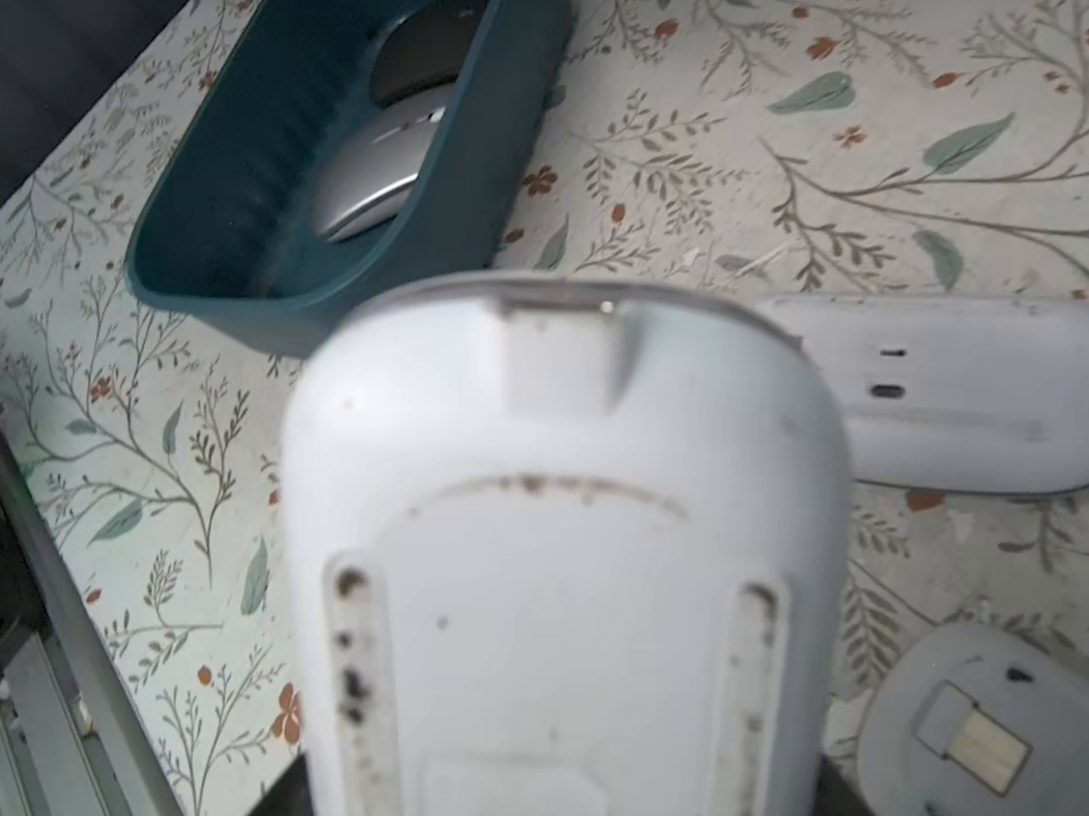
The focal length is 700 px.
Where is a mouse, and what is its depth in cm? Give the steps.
Position in the image: (366, 179)
Edges: (335, 241), (407, 97)
Span in pixels = sqrt((407 - 335)**2 + (241 - 97)**2) = 161 px
Real span ~ 7.7 cm
Distance = focal length * real span / span in pixels = 700 * 7.7 / 161 = 33.5 cm
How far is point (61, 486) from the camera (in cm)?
36.4
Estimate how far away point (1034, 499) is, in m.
0.189
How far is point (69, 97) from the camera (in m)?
0.583
